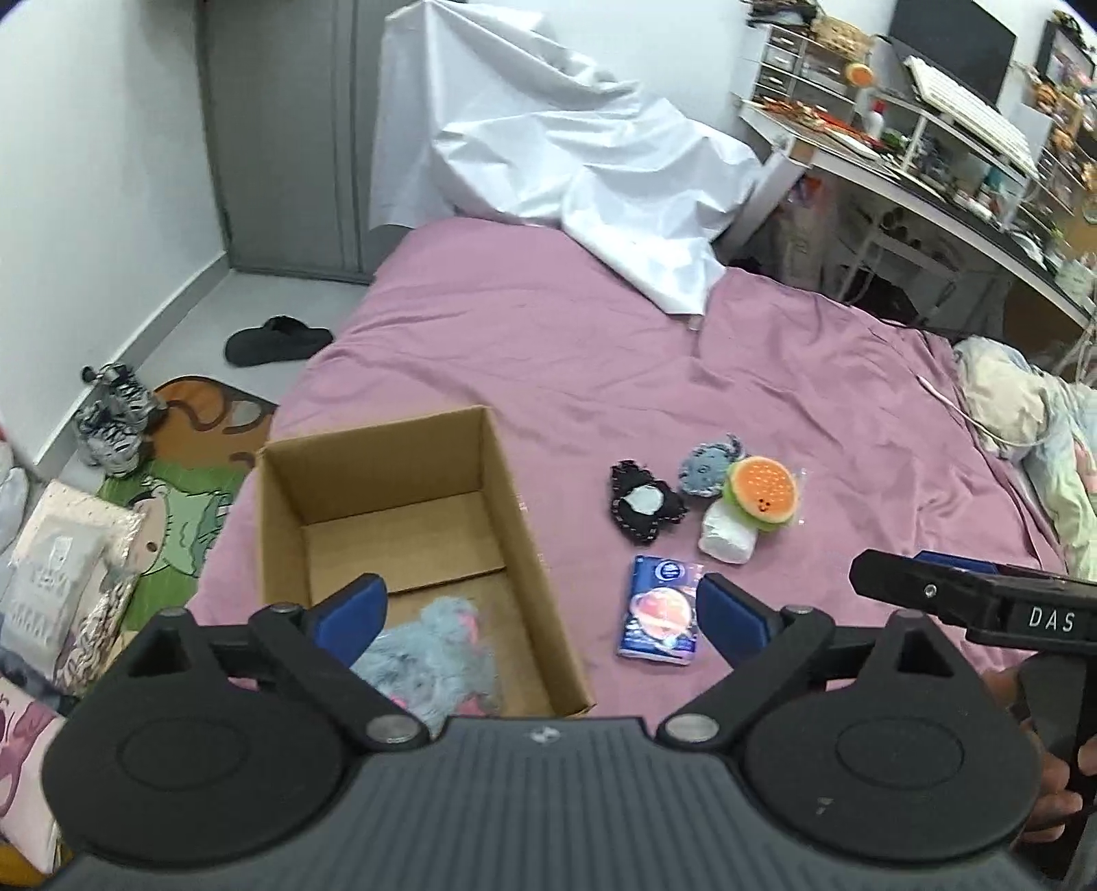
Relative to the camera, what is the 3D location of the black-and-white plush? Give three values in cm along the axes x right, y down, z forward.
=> (7.6, 3.8, 38.6)
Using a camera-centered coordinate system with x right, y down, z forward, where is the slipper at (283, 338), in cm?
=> (-62.5, -28.4, 109.7)
